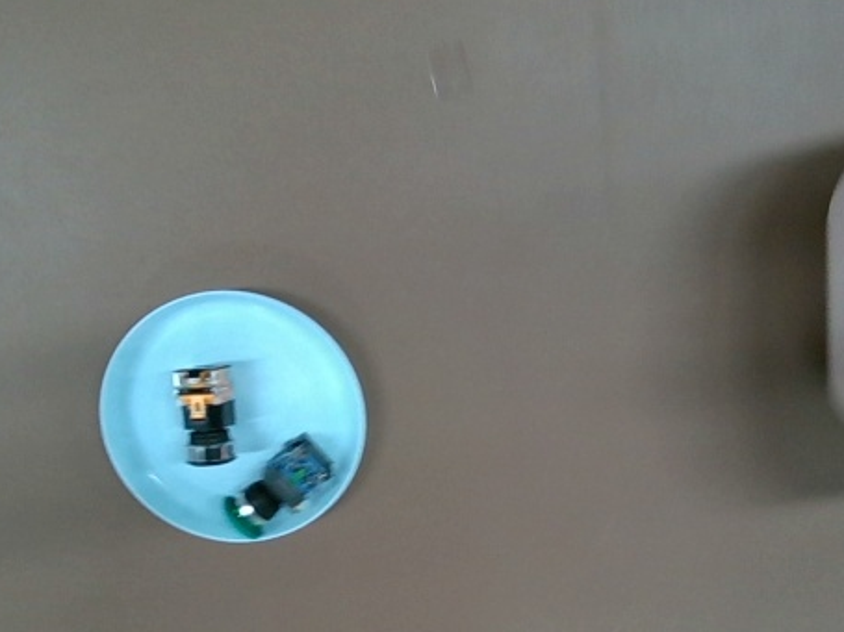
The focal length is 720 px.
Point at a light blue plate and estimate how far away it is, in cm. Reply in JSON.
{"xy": [297, 386], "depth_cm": 50.9}
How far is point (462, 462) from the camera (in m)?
0.528
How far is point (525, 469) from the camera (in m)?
0.530
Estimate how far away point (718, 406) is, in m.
0.514
